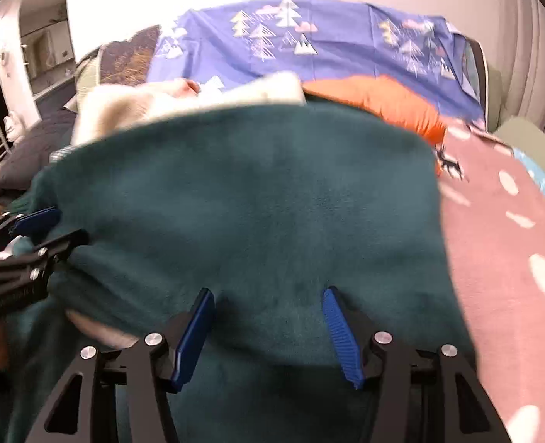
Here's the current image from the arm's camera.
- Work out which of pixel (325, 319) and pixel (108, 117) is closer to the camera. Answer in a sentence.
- Between pixel (108, 117) and pixel (325, 319), the nearer to the camera turns out to be pixel (325, 319).
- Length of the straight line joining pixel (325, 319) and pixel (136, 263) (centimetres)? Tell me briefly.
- Straight-line distance, pixel (325, 319) to pixel (136, 263): 11.4 centimeters.
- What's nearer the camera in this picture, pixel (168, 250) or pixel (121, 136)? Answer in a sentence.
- Comparing how far pixel (168, 250) and pixel (121, 136) are from the camera, the nearer is pixel (168, 250).
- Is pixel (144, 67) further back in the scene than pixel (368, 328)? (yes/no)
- Yes.
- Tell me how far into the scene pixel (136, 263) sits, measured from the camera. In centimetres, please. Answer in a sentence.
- Relative to the camera, pixel (136, 263) sits at a depth of 12.7 centimeters.
